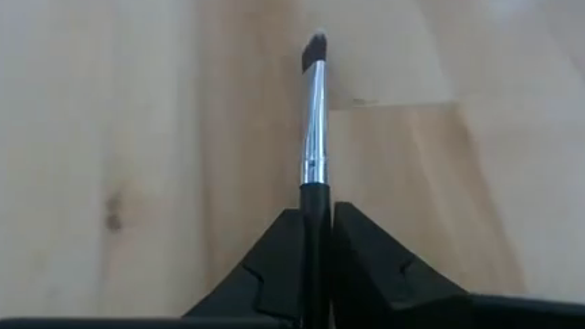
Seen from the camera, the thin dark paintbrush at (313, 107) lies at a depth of 11.7 cm.
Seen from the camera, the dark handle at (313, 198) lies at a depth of 10.6 cm.
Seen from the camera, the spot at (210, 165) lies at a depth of 11.1 cm.
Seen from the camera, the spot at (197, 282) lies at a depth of 9.9 cm.
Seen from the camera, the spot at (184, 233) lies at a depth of 10.3 cm.
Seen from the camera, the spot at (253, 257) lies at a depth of 7.8 cm.
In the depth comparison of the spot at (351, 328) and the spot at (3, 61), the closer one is the spot at (351, 328).
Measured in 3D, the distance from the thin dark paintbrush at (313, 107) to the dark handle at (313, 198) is 2.6 cm.
